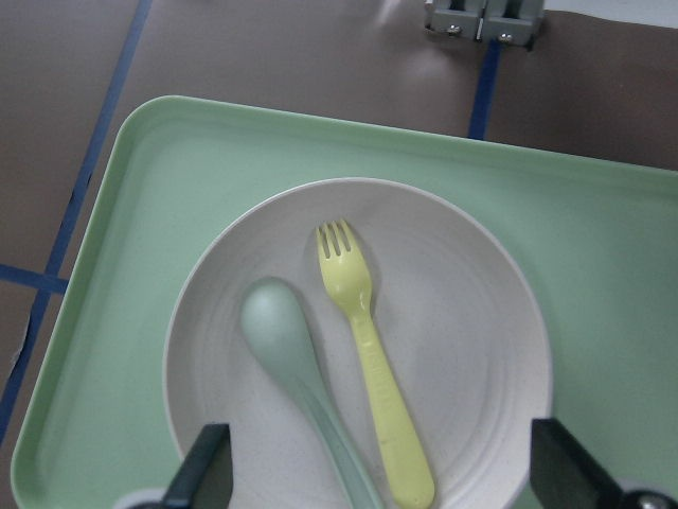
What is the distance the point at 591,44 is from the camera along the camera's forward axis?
298 mm

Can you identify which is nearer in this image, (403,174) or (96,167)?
(403,174)

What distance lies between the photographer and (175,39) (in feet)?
1.106

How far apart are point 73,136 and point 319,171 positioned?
0.563ft

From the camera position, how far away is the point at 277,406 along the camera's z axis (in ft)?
0.901

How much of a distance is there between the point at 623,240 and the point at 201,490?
256mm

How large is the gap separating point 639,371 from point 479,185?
0.431 feet

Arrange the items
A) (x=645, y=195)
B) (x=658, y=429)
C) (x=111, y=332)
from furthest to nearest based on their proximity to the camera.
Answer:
(x=111, y=332) > (x=645, y=195) > (x=658, y=429)

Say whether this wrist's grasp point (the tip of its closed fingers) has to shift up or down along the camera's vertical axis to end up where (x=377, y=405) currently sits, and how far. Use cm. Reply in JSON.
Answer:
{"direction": "down", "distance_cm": 2.1}

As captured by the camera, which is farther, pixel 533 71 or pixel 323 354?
pixel 533 71

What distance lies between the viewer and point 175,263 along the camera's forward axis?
30.3 cm

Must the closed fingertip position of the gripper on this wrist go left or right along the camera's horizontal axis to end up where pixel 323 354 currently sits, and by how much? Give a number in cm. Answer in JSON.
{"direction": "left", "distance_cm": 2.2}

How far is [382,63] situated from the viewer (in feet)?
1.035

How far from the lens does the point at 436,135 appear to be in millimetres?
288

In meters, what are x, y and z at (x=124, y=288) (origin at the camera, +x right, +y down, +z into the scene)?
(-0.133, 0.020, 0.303)

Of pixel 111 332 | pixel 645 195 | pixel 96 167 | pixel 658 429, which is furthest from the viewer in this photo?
pixel 96 167

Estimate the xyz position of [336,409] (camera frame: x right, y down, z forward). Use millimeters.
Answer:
(-2, 84, 271)

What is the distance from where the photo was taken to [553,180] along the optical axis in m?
0.286

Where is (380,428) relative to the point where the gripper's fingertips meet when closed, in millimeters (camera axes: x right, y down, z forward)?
(9, 33, 99)

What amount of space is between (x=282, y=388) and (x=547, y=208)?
0.183 metres

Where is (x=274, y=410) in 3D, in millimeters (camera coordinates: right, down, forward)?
(-37, 86, 274)

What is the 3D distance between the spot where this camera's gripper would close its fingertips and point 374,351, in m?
0.107

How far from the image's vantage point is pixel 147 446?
0.918 ft

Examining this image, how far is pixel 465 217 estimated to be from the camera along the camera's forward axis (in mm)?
257

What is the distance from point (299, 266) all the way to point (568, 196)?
0.161 m

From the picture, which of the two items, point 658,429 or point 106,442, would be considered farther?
point 106,442

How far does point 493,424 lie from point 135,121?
281mm
